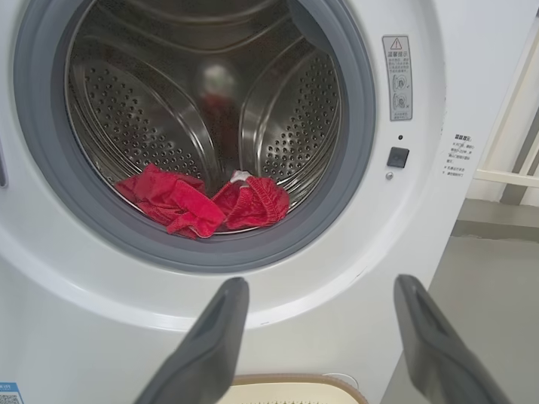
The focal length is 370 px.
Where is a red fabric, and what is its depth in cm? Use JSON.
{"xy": [166, 192], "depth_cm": 45.8}
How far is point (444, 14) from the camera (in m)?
0.326
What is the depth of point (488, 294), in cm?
112.9
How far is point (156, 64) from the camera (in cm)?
61.4
